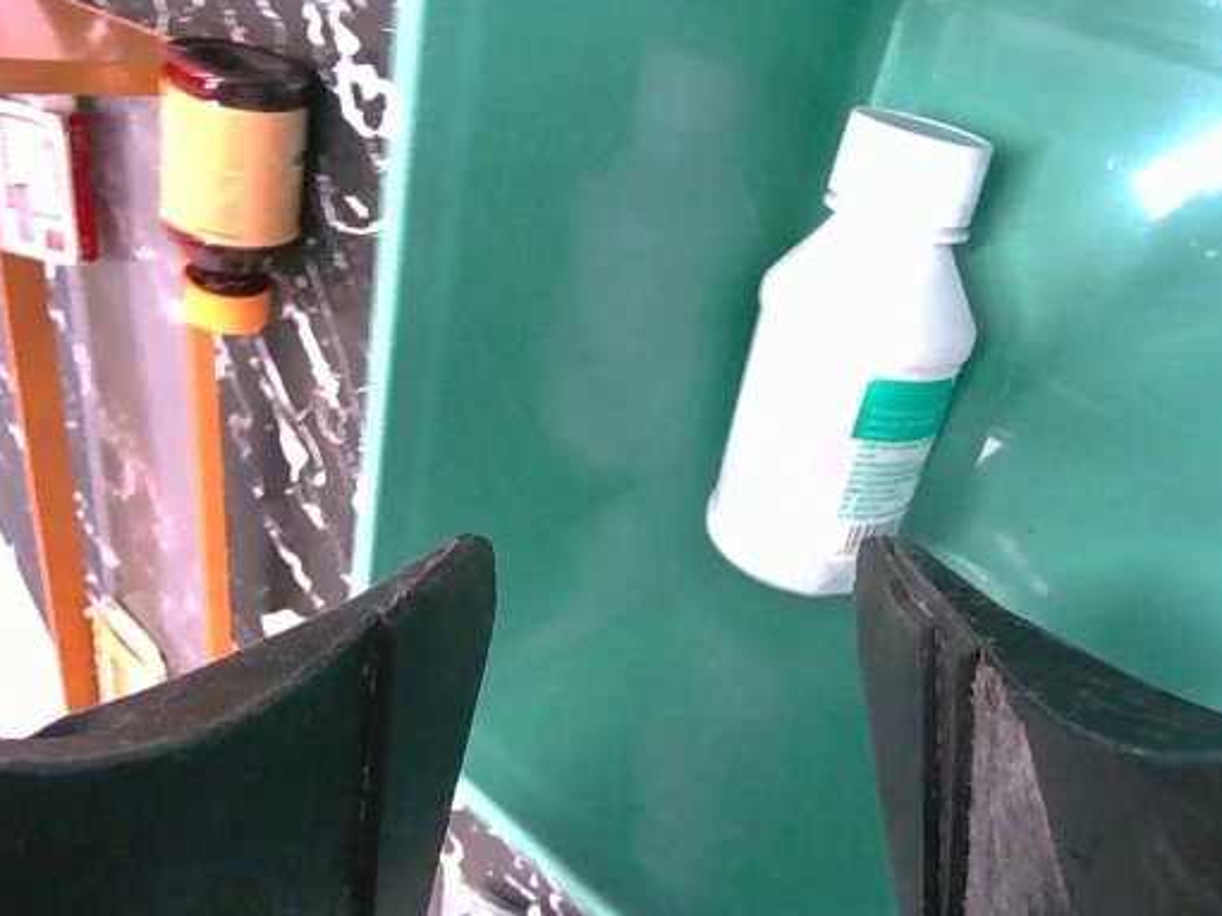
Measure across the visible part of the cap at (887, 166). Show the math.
Actual span: about 2.8 cm
Edge pixels: (838, 153), (979, 191)
Span in the image = sqrt((979 - 838)^2 + (191 - 153)^2) = 146 px
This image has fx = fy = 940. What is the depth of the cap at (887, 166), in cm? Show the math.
Distance = focal length * actual span / span in the image = 940 * 2.8 / 146 = 18.0 cm
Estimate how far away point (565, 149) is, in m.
0.14
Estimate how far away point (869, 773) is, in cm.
19.3
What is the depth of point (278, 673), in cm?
8.7
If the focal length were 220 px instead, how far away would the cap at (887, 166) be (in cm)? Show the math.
Distance = focal length * actual span / span in the image = 220 * 2.8 / 146 = 4.2 cm
